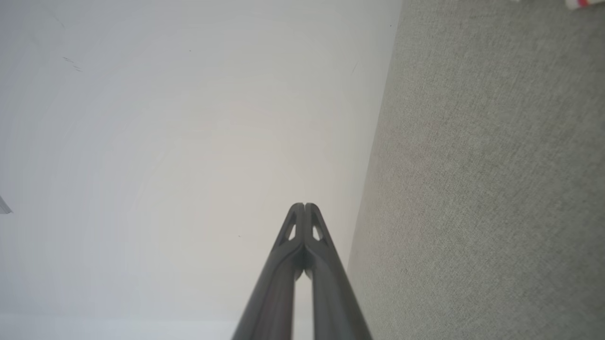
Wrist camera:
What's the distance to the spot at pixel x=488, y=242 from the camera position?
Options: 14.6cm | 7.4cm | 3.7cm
14.6cm
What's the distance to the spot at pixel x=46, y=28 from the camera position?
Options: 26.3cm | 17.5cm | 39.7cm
39.7cm
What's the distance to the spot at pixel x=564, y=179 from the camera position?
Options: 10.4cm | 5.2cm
10.4cm
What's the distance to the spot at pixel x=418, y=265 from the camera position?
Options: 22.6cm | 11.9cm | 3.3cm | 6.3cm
22.6cm
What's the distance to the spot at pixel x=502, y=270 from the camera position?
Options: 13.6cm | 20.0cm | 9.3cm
13.6cm
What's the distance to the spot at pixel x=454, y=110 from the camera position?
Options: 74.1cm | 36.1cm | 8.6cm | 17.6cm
17.6cm
